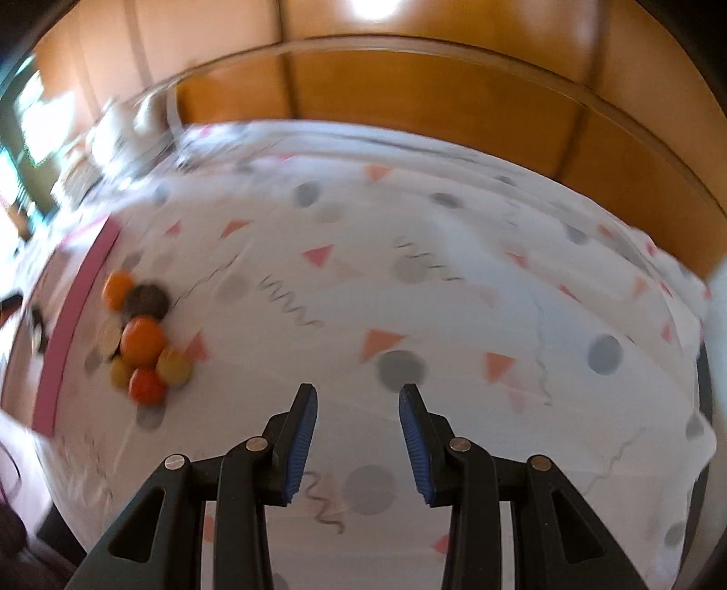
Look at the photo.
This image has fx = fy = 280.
Of the point at (328, 265) and the point at (381, 502), the more remote from the camera is the point at (328, 265).
With the point at (380, 388) set to zero depth, the point at (422, 246) sits at 6 centimetres.
The point at (539, 300) sits 18 centimetres from the camera.
